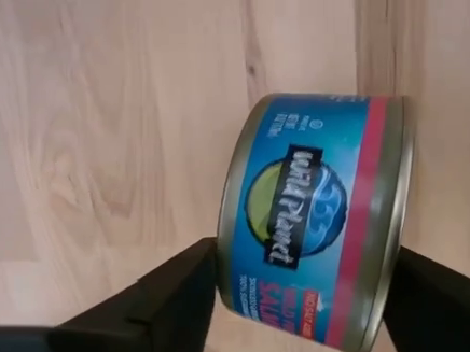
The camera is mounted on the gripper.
Input: What's the range from the camera to the blue-labelled salmon can at (316, 187)? (Unit: cm) Just the number.
Output: 8.2
Input: The blue-labelled salmon can at (316, 187): lateral and vertical shift needed to align the TCP? (Unit: cm) Just the number. Count right and down as positive.
Output: (0.4, -3.0)
